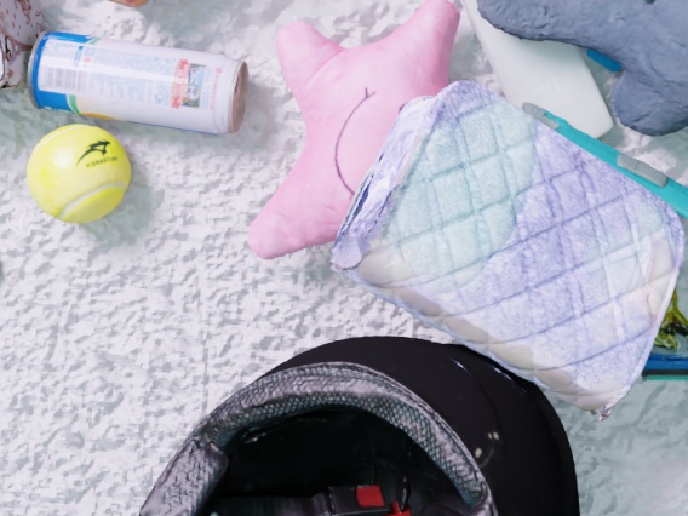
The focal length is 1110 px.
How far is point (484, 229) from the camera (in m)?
0.622
